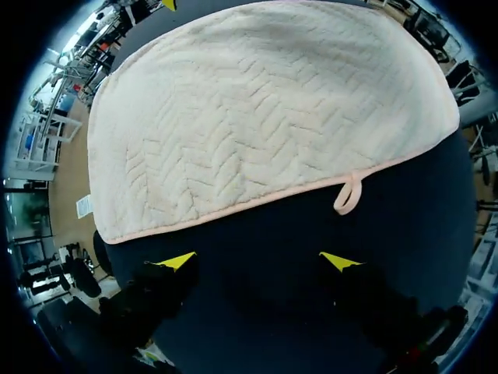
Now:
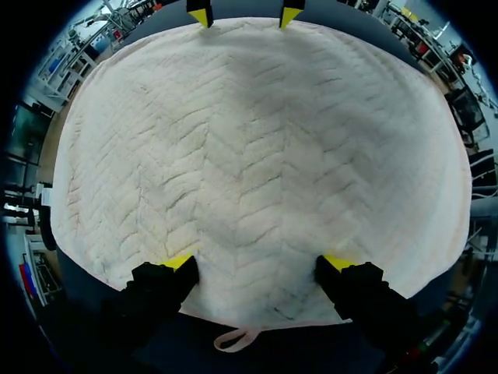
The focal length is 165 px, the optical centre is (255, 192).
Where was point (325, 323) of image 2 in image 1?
[393, 160]
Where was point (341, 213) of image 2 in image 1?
[358, 85]
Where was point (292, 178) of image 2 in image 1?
[323, 73]
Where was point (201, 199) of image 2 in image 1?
[280, 93]
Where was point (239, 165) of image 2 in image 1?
[292, 72]
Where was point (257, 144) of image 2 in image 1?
[296, 62]
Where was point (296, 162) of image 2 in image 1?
[321, 66]
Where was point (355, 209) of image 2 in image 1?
[364, 83]
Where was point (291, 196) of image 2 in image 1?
[328, 81]
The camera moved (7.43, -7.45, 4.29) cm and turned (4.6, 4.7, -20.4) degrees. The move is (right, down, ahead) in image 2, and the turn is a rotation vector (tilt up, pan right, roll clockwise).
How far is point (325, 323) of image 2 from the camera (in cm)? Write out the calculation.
Match in image 1: (393, 160)
Lens distortion: too large to triangulate
Estimated depth: about 8.8 cm
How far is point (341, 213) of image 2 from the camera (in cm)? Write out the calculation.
Match in image 1: (358, 85)
Lens distortion: too large to triangulate
Estimated depth: about 9.8 cm
